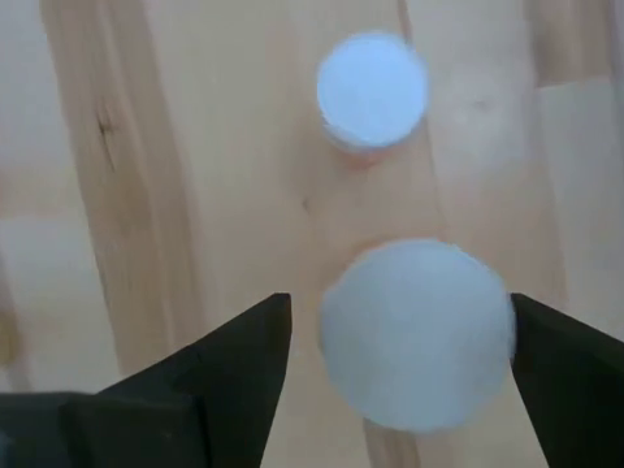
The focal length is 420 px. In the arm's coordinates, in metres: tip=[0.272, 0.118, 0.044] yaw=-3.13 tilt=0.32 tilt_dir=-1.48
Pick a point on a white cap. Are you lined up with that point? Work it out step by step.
White cap: pixel (416, 333)
Going straight down, the gripper lands at: (391, 307)
Error right in the picture: about 0.005 m
Error up in the picture: about -0.004 m
Picture right, in the arm's axes = (cos(yaw), sin(yaw)) = (cos(-3.13), sin(-3.13)) = (-1.000, -0.012)
Picture up, in the arm's axes = (-sin(yaw), cos(yaw)) = (0.012, -1.000)
Move = error right * picture right + error up * picture up = 0.005 * (-1.000, -0.012) + (-0.004) * (0.012, -1.000) = (-0.005, 0.004) m
New position = tip + move = (0.272, 0.118) + (-0.005, 0.004) = (0.267, 0.122) m
Distance to move = sqrt((-0.005)^2 + 0.004^2) = 0.006 m
Lined up (within 0.02 m)? 0.006 < 0.02, so yes
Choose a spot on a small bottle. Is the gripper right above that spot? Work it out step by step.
Small bottle: pixel (372, 89)
Going straight down, the gripper lands at: (391, 307)
Error right in the picture: about -0.006 m
Error up in the picture: about 0.055 m
Picture right, in the arm's axes = (cos(yaw), sin(yaw)) = (cos(-3.13), sin(-3.13)) = (-1.000, -0.012)
Picture up, in the arm's axes = (-sin(yaw), cos(yaw)) = (0.012, -1.000)
Move = error right * picture right + error up * picture up = -0.006 * (-1.000, -0.012) + 0.055 * (0.012, -1.000) = (0.007, -0.055) m
New position = tip + move = (0.272, 0.118) + (0.007, -0.055) = (0.279, 0.063) m
Distance to move = sqrt(0.007^2 + (-0.055)^2) = 0.055 m
Lined up (within 0.02 m)? 0.055 >= 0.02, so no
